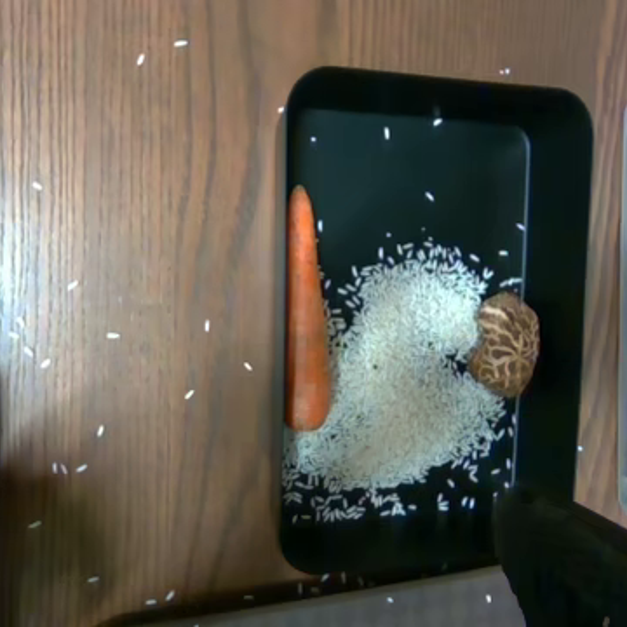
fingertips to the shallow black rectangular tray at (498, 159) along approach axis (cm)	28.8
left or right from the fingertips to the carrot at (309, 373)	right
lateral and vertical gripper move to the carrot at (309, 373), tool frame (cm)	right by 4.3 and down by 9.3
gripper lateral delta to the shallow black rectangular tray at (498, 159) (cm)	right by 16.7
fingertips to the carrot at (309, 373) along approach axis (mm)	193
